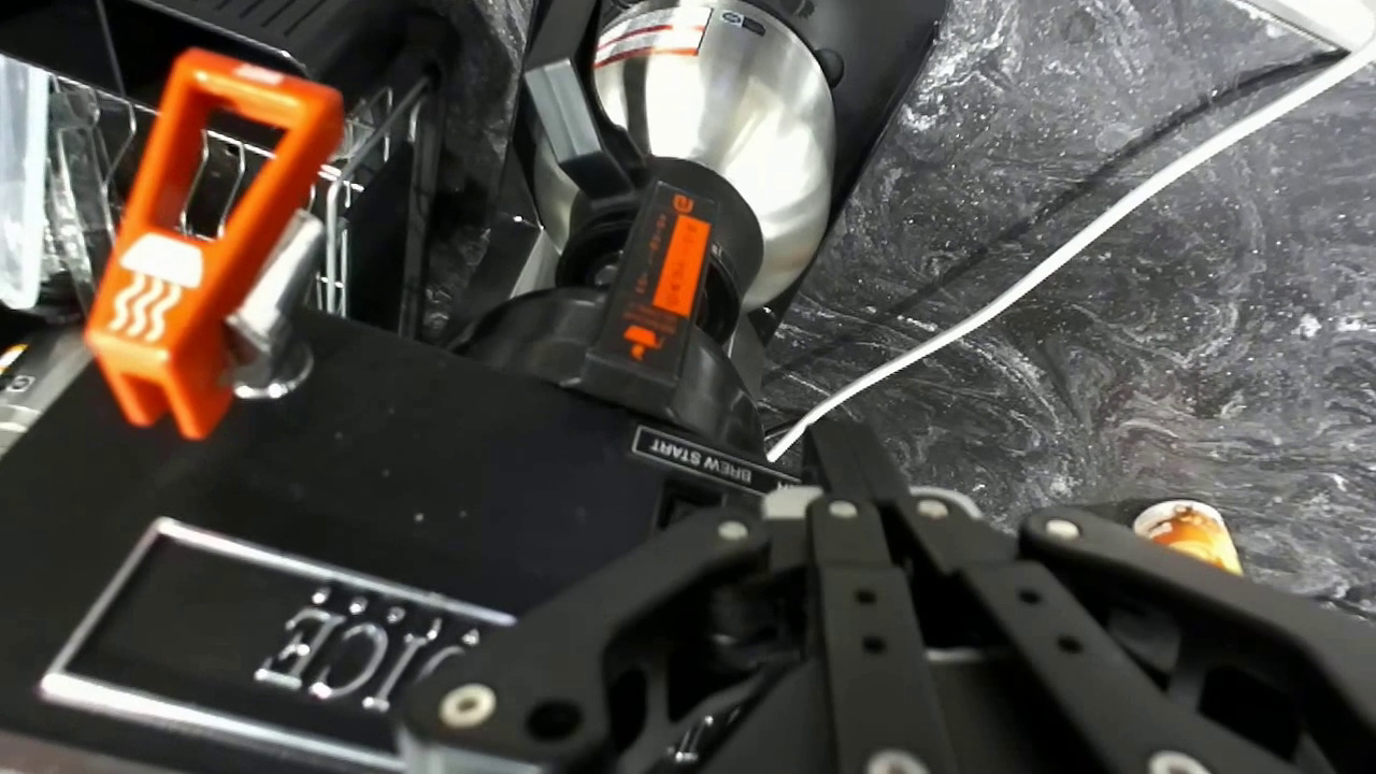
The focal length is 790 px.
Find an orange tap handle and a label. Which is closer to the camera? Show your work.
Orange tap handle: at (178, 277), depth ≈ 12.8 cm
Label: at (661, 447), depth ≈ 19.8 cm
Comparison: 12.8 < 19.8
Closer: orange tap handle
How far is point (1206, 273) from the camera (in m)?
0.54
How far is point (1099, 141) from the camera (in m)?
0.48
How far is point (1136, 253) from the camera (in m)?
0.54
